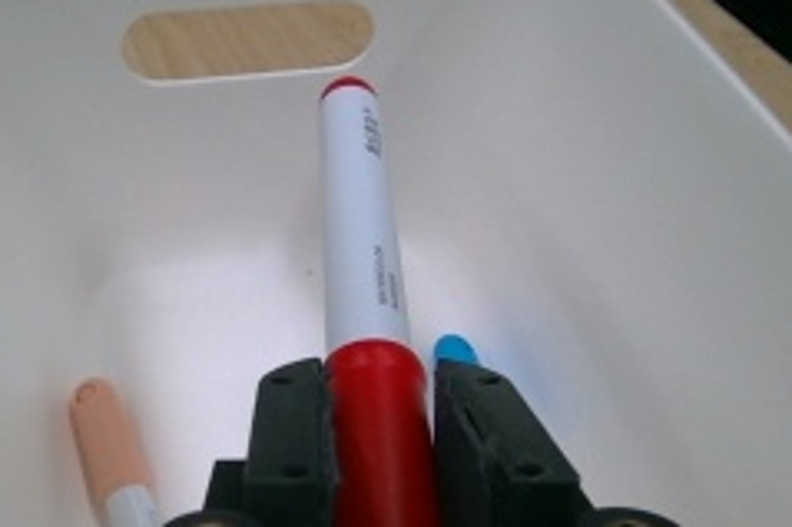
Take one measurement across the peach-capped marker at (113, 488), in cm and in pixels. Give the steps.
True size ≈ 2.0 cm
Opposite edges: (87, 495), (148, 480)
Size in pixels = √((148 - 87)² + (495 - 480)²) = 63 px
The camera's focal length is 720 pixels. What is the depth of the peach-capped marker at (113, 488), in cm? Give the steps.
Depth = focal length × true size / size in pixels = 720 × 2.0 / 63 = 22.9 cm
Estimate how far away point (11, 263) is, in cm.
21.7
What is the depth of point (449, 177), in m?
0.275
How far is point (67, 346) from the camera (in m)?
0.258
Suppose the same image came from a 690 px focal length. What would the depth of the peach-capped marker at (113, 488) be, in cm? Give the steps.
Depth = focal length × true size / size in pixels = 690 × 2.0 / 63 = 21.9 cm
